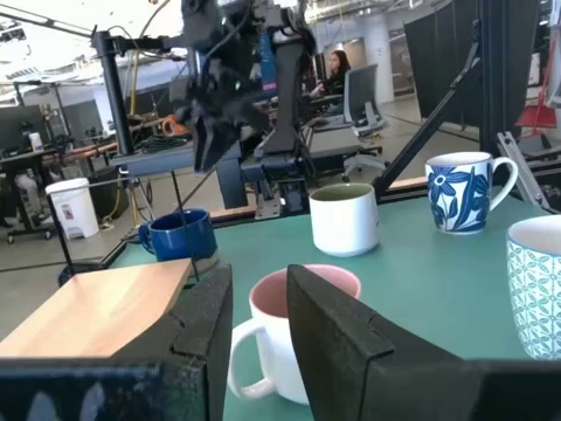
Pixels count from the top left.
### Verify: width of the white mug at pixel (343, 202) > 3 inches? Return a boolean.
true

### whats closer to the camera the blue mug at pixel (173, 244) or the blue-rimmed mug at pixel (459, 171)
blue-rimmed mug

### How far into the scene is the white mug at pixel (343, 202), counting from the camera, in inches?
21.2

